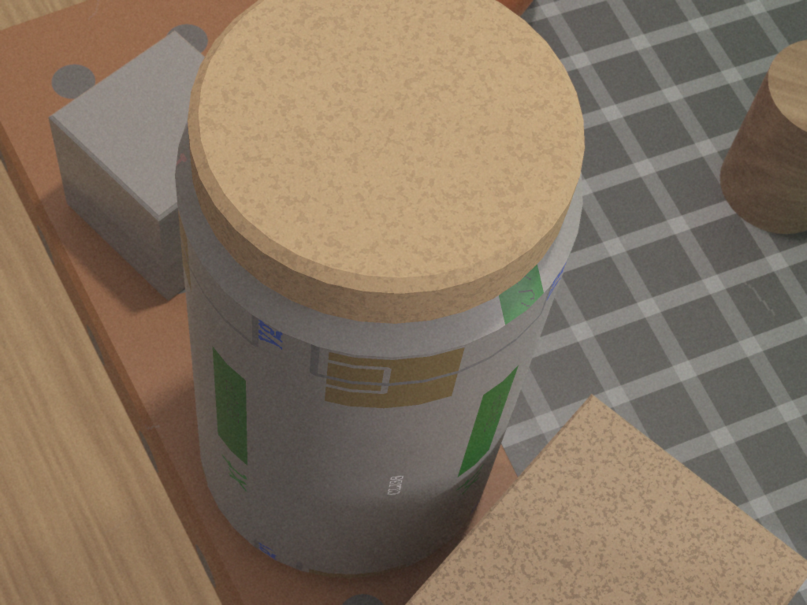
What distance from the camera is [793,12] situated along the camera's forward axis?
488mm

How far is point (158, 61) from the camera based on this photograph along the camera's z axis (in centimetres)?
40.0

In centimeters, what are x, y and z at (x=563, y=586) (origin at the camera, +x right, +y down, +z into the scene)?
(3.6, 6.3, 32.4)

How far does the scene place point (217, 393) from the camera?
314 mm

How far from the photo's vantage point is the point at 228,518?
1.237 ft

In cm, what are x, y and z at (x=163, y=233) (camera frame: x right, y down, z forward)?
(-6.3, -1.8, 38.3)

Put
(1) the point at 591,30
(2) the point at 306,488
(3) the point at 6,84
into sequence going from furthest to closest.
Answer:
(1) the point at 591,30 > (3) the point at 6,84 > (2) the point at 306,488

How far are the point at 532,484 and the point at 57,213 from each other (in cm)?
17.3

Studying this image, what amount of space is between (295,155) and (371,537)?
0.122 metres

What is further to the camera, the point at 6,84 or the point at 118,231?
the point at 6,84

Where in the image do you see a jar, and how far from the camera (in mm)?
(369, 265), 249 mm

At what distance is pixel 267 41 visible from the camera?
0.889ft

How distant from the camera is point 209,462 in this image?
0.363 metres

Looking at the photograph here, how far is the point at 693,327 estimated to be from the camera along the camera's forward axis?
16.74 inches

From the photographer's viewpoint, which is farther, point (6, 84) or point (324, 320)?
point (6, 84)

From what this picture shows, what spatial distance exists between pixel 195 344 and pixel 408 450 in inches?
2.04

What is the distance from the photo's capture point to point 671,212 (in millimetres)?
444

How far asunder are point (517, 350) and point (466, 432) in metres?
0.029
